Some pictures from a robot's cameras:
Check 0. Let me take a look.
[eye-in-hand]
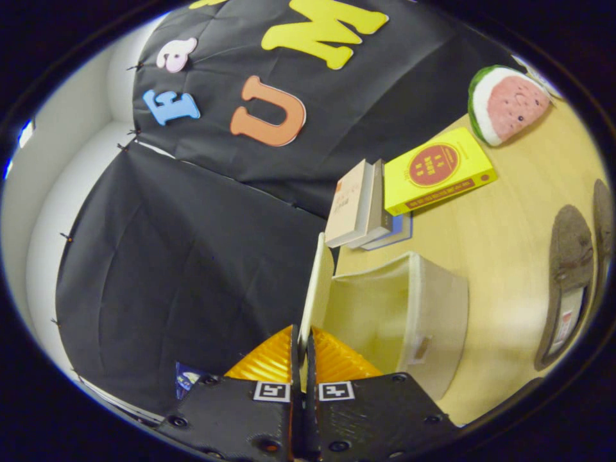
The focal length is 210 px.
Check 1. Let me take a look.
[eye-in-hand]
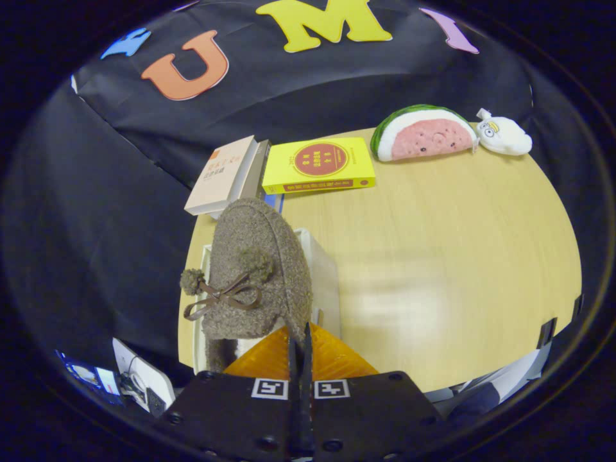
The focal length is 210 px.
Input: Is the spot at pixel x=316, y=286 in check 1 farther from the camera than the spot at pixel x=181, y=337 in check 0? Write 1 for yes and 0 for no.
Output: 0
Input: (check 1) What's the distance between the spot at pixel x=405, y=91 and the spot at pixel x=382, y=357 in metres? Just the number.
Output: 0.879
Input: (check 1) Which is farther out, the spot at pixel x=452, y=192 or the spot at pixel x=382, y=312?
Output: spot at pixel x=452, y=192
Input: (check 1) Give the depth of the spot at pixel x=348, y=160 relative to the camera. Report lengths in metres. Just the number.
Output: 0.477
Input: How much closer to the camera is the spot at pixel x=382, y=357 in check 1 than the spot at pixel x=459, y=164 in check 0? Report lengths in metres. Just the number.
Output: 0.052
